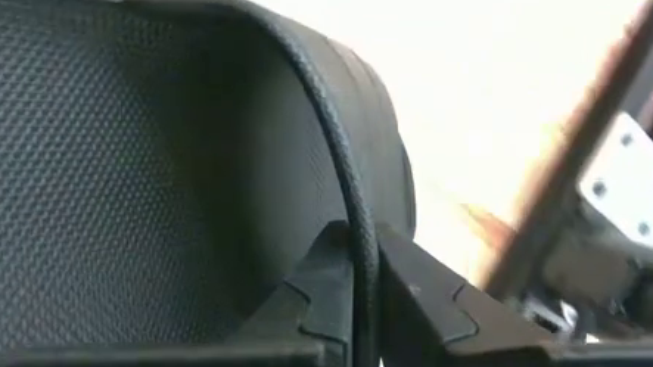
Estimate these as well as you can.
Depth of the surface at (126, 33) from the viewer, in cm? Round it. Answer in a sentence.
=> The surface at (126, 33) sits 12 cm from the camera.
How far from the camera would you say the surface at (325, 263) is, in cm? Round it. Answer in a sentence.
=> The distance between the lens and the surface at (325, 263) is 8 cm.
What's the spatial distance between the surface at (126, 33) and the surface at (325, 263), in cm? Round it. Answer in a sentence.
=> Taking depth into account, the surface at (126, 33) and the surface at (325, 263) are 8 cm apart.
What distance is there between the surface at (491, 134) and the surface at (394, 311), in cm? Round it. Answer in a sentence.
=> The vector from the surface at (491, 134) to the surface at (394, 311) has a length of 22 cm.
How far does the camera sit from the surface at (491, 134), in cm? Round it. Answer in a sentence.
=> The estimated depth of the surface at (491, 134) from the camera is 27 cm.
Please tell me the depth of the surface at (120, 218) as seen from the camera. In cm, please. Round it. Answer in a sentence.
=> The range from the camera to the surface at (120, 218) is 13 cm.
